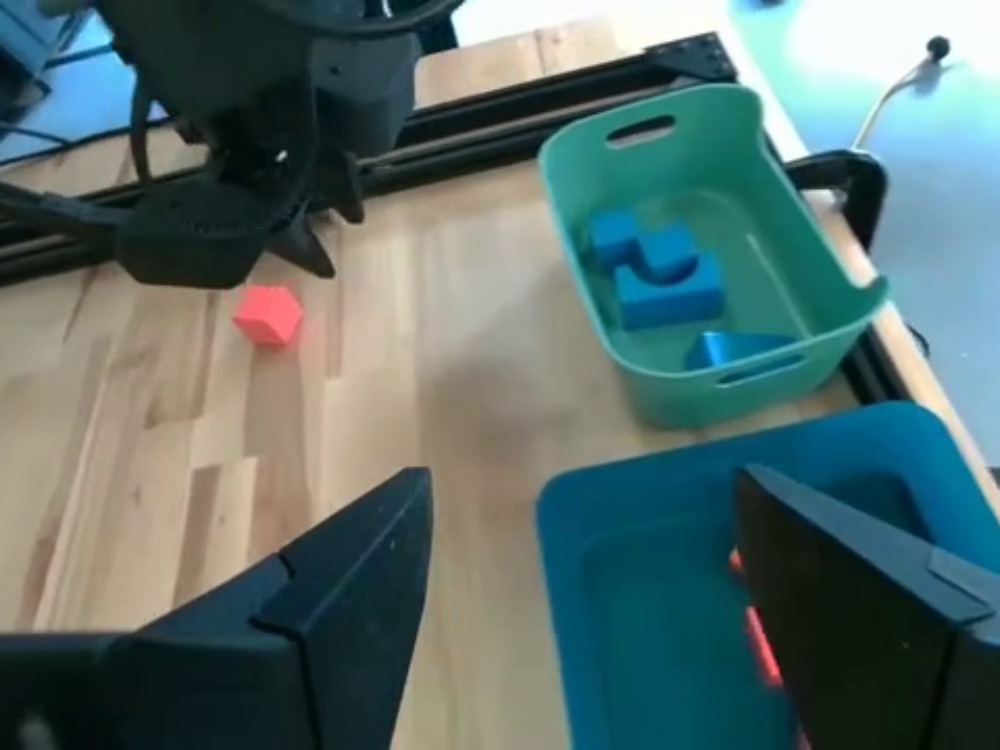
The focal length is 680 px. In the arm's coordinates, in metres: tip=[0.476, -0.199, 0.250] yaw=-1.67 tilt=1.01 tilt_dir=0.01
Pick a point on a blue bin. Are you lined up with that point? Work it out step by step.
Blue bin: pixel (680, 563)
Going straight down, the gripper lands at: (642, 739)
Error right in the picture ≈ 0.027 m
Error up in the picture ≈ 0.080 m
Picture right, in the arm's axes = (cos(yaw), sin(yaw)) = (cos(-1.67), sin(-1.67)) = (-0.099, -0.995)
Picture up, in the arm's axes = (-sin(yaw), cos(yaw)) = (0.995, -0.099)
Move = error right * picture right + error up * picture up = 0.027 * (-0.099, -0.995) + 0.080 * (0.995, -0.099) = (0.077, -0.035) m
Target = tip + move = (0.476, -0.199) + (0.077, -0.035) = (0.553, -0.234) m
Length of the move = sqrt(0.077^2 + (-0.035)^2) = 0.085 m
Lined up (within 0.02 m)? 0.085 >= 0.02, so no
